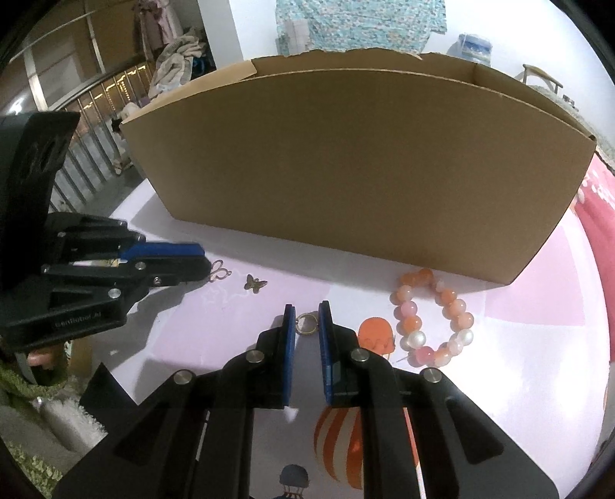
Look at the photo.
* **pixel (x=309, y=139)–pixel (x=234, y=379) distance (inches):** 3.9
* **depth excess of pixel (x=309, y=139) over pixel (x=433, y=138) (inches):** 0.9
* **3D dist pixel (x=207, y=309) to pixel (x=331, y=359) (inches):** 3.9
